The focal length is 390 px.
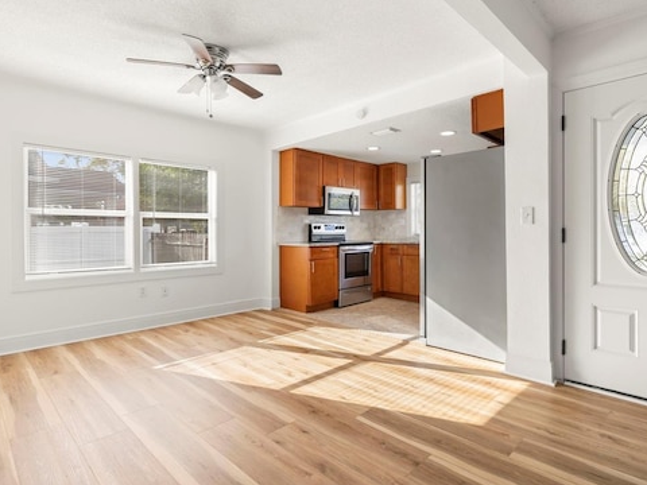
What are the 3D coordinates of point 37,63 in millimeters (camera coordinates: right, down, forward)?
(-2343, -1468, 3246)

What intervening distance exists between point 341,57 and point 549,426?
2.86 m

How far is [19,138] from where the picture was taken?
143 inches

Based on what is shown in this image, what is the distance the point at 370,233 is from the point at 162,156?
395cm

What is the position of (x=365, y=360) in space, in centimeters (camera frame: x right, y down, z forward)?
(37, 100, 329)

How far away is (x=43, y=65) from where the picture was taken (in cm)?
327

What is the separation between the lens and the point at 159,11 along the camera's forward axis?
7.98 feet

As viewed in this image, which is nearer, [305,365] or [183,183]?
[305,365]

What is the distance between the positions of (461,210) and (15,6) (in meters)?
3.47

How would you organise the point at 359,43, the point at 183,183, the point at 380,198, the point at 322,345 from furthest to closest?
the point at 380,198
the point at 183,183
the point at 322,345
the point at 359,43

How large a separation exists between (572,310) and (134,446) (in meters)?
2.83

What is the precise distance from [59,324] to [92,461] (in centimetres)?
246

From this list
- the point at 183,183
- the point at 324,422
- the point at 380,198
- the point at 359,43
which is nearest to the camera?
the point at 324,422

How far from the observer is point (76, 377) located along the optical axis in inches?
117

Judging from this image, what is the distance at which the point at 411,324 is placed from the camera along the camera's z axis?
15.0 ft

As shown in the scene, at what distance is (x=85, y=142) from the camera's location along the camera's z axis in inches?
157

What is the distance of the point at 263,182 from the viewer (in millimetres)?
5482

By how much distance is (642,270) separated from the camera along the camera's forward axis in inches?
93.3

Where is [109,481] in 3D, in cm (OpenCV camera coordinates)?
(-93, 104, 175)

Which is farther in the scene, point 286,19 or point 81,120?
point 81,120

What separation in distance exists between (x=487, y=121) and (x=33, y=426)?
3698mm

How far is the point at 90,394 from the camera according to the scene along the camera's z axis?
2691mm
